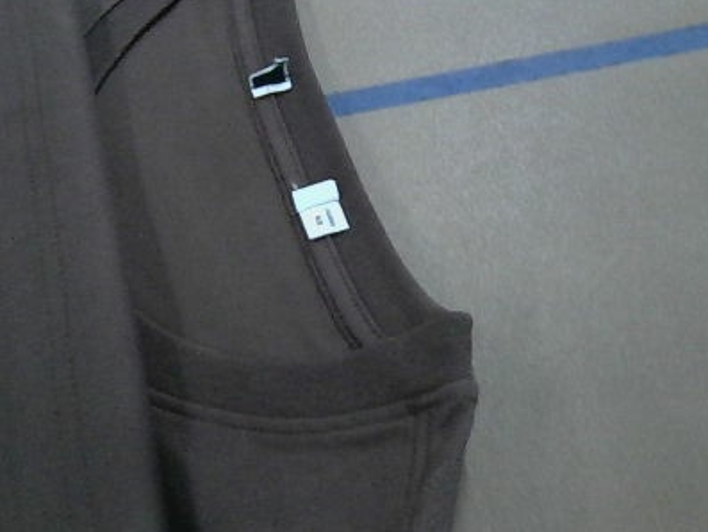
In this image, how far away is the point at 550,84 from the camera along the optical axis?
268mm

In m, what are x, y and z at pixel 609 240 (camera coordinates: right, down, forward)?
(0.072, -0.007, 0.237)

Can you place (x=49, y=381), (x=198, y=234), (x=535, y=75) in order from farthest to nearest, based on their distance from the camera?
(x=535, y=75), (x=198, y=234), (x=49, y=381)

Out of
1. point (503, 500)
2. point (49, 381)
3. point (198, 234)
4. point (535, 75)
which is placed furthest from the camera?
point (535, 75)

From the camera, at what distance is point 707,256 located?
0.232m

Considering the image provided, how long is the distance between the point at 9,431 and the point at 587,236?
0.554ft

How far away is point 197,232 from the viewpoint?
0.248 m

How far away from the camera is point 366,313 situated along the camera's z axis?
8.91 inches

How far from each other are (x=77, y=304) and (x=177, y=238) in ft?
0.118

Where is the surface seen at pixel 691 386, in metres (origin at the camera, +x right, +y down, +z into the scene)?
(0.086, 0.031, 0.213)

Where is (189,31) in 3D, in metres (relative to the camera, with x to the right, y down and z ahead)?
(-0.057, -0.081, 0.289)

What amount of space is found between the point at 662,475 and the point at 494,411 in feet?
0.139

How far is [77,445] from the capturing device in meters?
0.210

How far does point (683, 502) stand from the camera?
0.198 meters

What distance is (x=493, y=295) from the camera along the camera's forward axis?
0.755 feet

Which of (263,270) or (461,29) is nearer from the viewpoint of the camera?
(263,270)

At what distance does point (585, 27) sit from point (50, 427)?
0.684 feet

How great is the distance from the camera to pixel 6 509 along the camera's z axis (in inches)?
8.15

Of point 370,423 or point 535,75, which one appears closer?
point 370,423

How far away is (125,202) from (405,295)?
93 millimetres

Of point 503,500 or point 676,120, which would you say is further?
point 676,120

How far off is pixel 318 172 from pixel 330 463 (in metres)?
0.091

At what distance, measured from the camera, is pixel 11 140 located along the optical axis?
0.265 m
